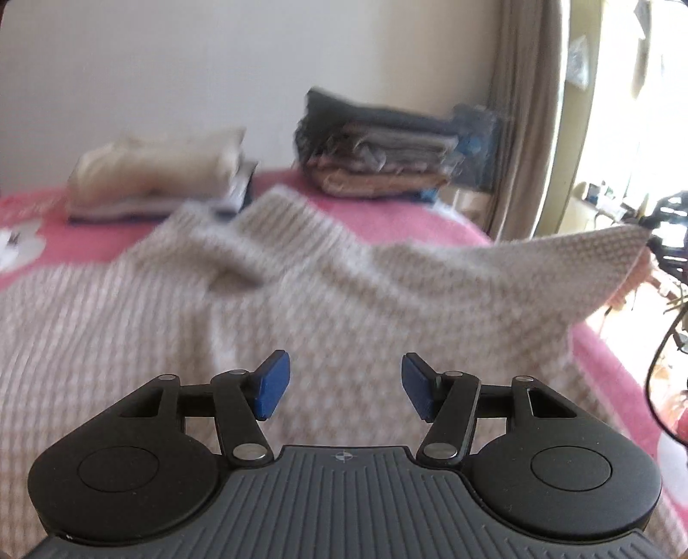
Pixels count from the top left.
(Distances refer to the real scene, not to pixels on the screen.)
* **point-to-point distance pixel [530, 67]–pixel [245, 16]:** 120.4 centimetres
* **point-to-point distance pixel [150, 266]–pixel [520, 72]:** 155.2 centimetres
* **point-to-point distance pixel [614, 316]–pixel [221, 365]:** 188.9 centimetres
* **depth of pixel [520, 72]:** 104.9 centimetres
